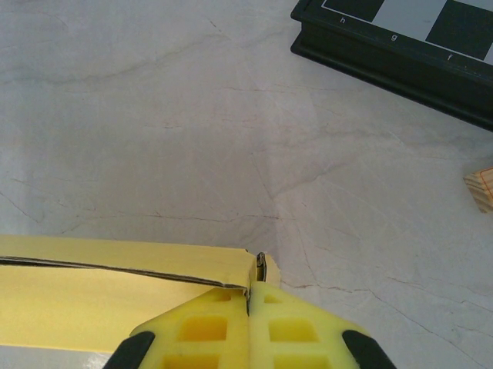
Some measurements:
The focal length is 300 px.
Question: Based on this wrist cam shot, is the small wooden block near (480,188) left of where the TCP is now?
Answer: no

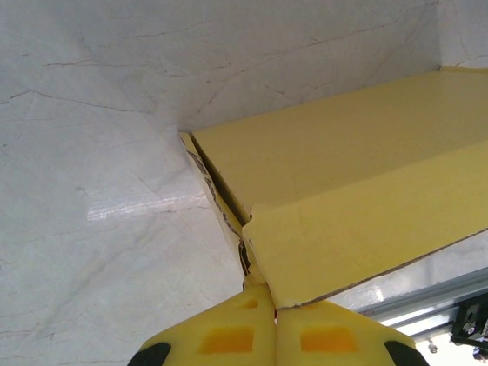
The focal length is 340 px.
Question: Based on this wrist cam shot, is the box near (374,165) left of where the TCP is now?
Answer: no

